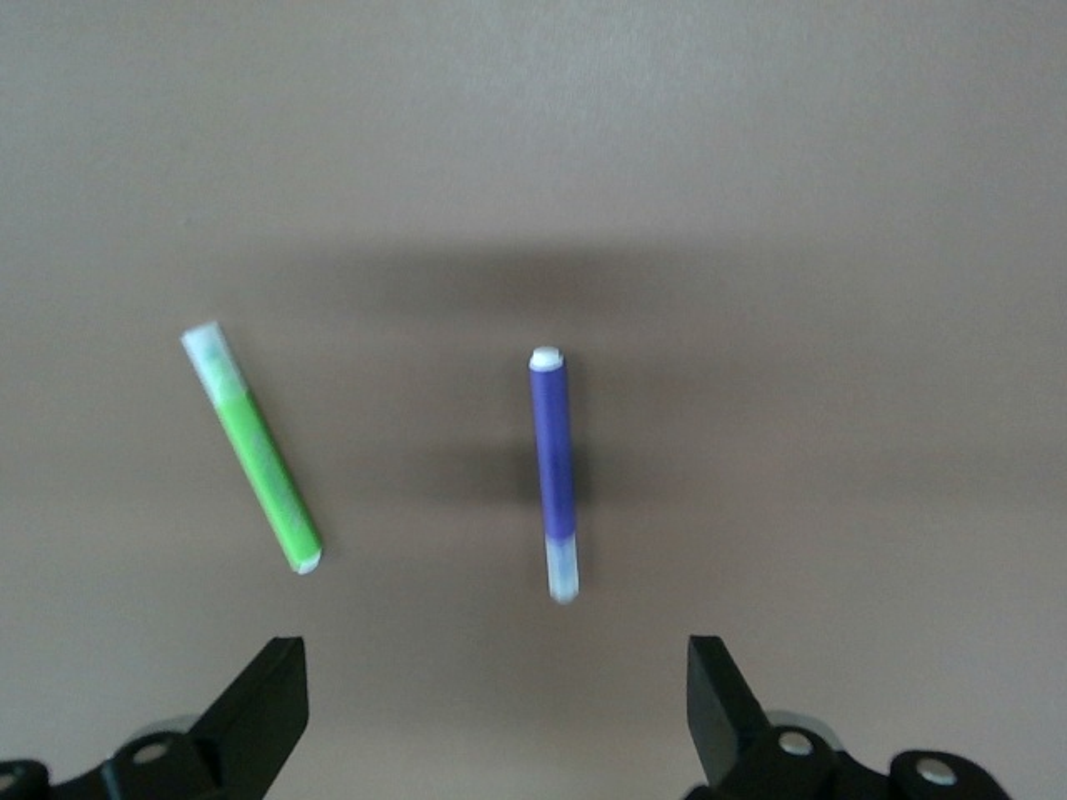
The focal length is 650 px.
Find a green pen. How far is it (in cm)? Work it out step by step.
Position in the image: (255, 445)
Opposite edges: (197, 327), (314, 569)
Span in the image = sqrt((314 - 197)^2 + (569 - 327)^2) = 269 px
Physical span ≈ 13.2 cm
Depth = focal length * physical span / span in the image = 650 * 13.2 / 269 = 31.9 cm
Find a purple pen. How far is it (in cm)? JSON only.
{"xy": [556, 474], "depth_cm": 30.8}
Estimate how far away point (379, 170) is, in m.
0.265
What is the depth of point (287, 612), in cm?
35.2
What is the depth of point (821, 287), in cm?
27.7
